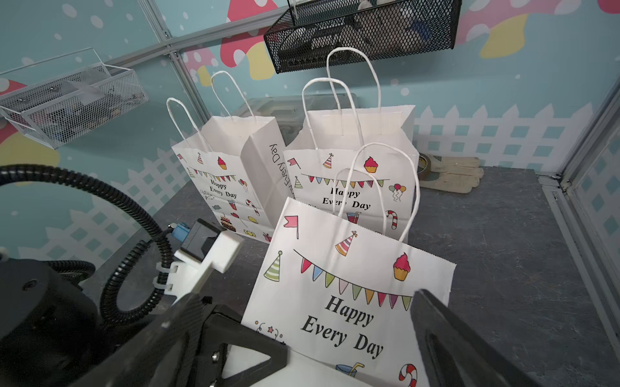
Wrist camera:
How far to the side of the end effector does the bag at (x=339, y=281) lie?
right: 1.3 in
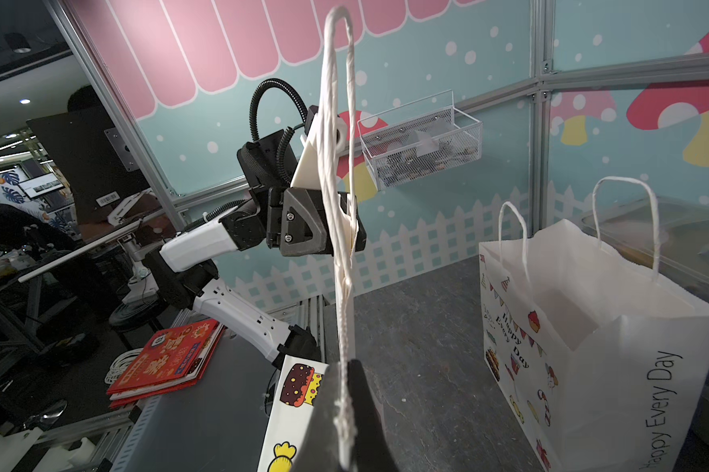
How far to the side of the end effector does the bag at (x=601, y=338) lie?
right: 10.3 in
